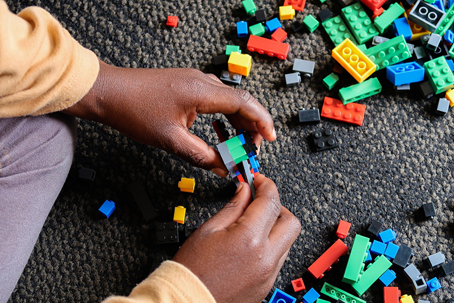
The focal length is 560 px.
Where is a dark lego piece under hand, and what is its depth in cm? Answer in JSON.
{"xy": [324, 139], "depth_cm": 40.5}
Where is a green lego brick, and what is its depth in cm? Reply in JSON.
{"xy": [356, 259], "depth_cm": 37.9}
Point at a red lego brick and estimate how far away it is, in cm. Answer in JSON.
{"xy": [343, 111], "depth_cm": 41.0}
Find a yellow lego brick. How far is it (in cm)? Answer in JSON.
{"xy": [353, 60], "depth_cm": 40.5}
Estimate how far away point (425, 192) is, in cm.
40.3
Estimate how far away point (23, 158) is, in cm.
32.3
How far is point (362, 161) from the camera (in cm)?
40.7
